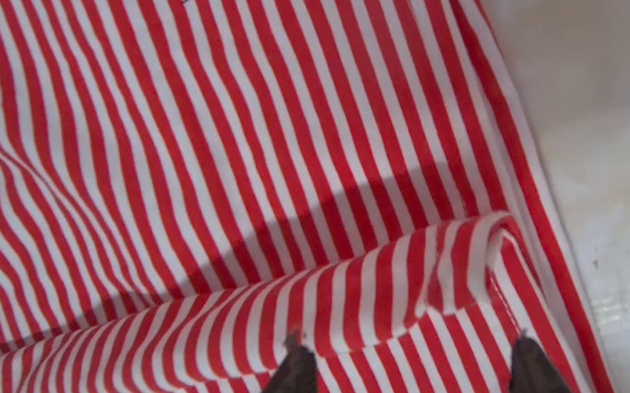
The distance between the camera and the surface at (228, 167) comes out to 17.5 cm.
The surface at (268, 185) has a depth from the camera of 17.1 cm.
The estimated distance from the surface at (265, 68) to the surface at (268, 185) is 3.8 cm.
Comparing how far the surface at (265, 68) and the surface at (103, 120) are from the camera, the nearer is the surface at (265, 68).
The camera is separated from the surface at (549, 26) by 12.1 cm.
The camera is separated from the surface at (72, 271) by 21.4 cm.
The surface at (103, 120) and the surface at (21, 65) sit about 3.9 cm from each other.
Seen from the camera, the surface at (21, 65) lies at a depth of 19.7 cm.
